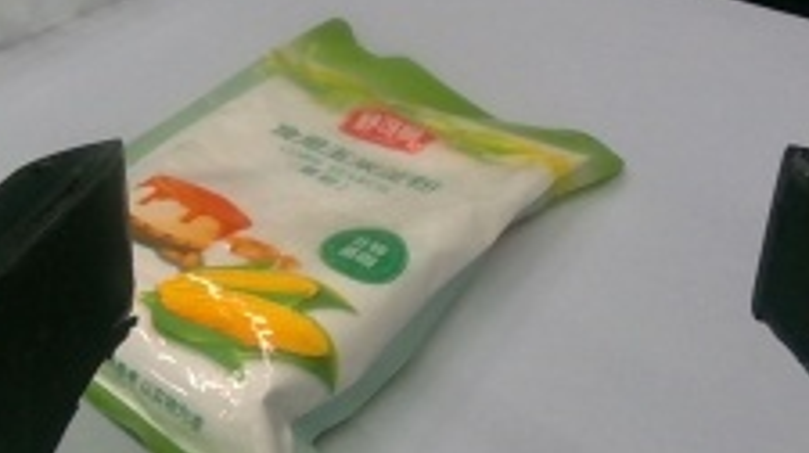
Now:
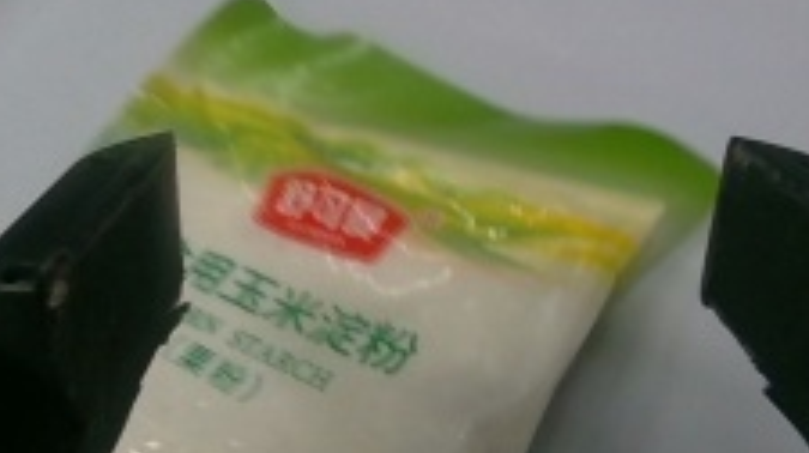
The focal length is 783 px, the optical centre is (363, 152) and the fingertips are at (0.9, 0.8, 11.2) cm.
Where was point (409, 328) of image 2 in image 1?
[435, 179]
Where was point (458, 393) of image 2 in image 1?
[459, 206]
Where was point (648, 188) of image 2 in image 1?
[583, 151]
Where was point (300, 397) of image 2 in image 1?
[370, 193]
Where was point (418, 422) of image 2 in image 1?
[435, 212]
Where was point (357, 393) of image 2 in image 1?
[403, 197]
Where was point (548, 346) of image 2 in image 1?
[513, 194]
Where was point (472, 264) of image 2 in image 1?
[473, 161]
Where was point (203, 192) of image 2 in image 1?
[307, 112]
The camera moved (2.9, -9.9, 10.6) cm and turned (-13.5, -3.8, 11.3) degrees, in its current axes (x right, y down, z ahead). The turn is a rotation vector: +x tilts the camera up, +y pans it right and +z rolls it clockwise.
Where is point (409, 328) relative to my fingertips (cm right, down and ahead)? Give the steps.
Match in image 1: (435, 179)
Lens distortion: small
With the camera's turn undone = (435, 179) rotated by (13.5, 3.8, -11.3) degrees = (475, -28)
Disparity in y = -28 - 328 = -356 px
Pixels from centre = -28 - 152 = -180 px
Depth = (focal length * move down - pixels from centre * move ahead) / disparity = (783 * (-9.9) - (-180) * 10.6) / (-356) = (-7751.7 - (-1908)) / (-356) = -5843.7 / (-356) = 16.4 cm
Right of the camera = (x - centre x) * depth / focal length = (409 - 363) * 16.4 / 783 = 1.0 cm
Down from the camera = (y - centre y) * depth / focal length = (328 - 152) * 16.4 / 783 = 3.7 cm
Offset = (right, down, depth) - fingertips = (1.0, 3.7, 16.4) - (0.9, 0.8, 11.2) = (0.1, 2.9, 5.2) cm
Between the fingers? no
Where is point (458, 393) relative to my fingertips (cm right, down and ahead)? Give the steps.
Match in image 1: (459, 206)
Lens distortion: small
With the camera's turn undone = (459, 206) rotated by (13.5, 3.8, -11.3) degrees = (504, -5)
Disparity in y = -5 - 393 = -398 px
Pixels from centre = -5 - 152 = -157 px
Depth = (focal length * move down - pixels from centre * move ahead) / disparity = (783 * (-9.9) - (-157) * 10.6) / (-398) = (-7751.7 - (-1664.2)) / (-398) = -6087.5 / (-398) = 15.3 cm
Right of the camera = (x - centre x) * depth / focal length = (458 - 363) * 15.3 / 783 = 1.9 cm
Down from the camera = (y - centre y) * depth / focal length = (393 - 152) * 15.3 / 783 = 4.7 cm
Offset = (right, down, depth) - fingertips = (1.9, 4.7, 15.3) - (0.9, 0.8, 11.2) = (1.0, 3.9, 4.1) cm
Between the fingers? no
